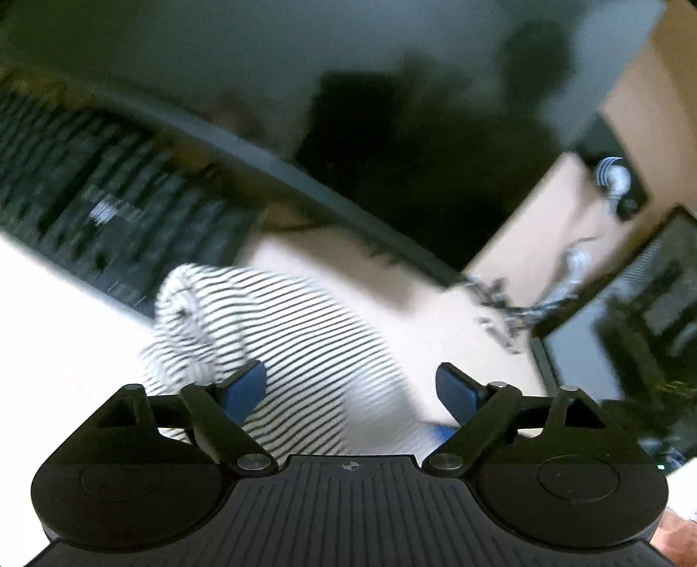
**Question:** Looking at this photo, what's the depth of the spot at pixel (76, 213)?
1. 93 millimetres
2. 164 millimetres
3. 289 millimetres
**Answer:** 2

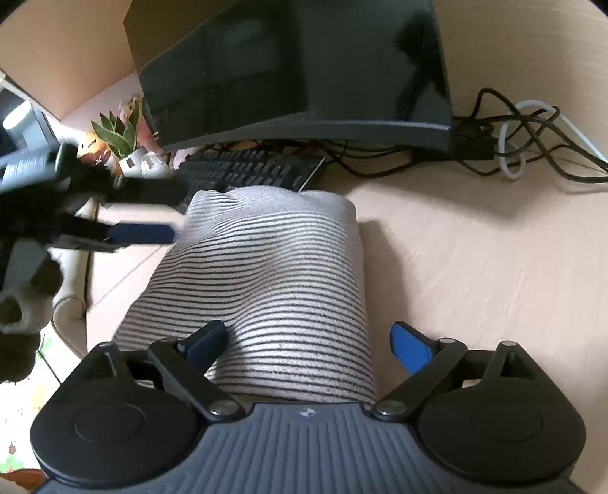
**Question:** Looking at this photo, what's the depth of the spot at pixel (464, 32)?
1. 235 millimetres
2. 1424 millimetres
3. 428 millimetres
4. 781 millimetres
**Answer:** 1

